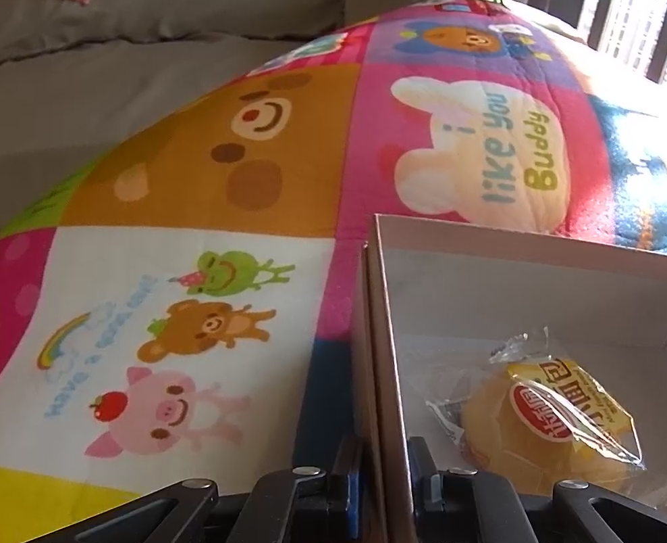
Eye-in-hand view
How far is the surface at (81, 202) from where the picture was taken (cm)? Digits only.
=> 33.0
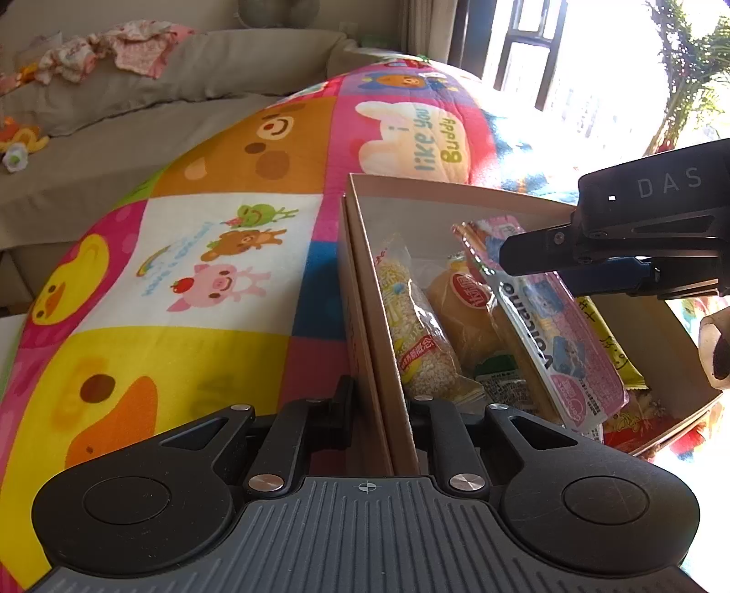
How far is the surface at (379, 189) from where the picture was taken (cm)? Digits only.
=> 20.7
